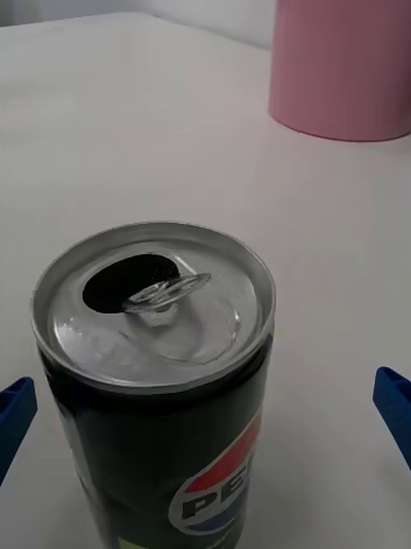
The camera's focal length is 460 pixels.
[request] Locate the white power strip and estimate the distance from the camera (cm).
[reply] I'd need a view that shows the white power strip, and this one doesn't.
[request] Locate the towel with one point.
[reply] I don't see the towel anywhere in the frame.
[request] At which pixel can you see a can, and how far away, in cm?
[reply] (155,403), 8.4 cm
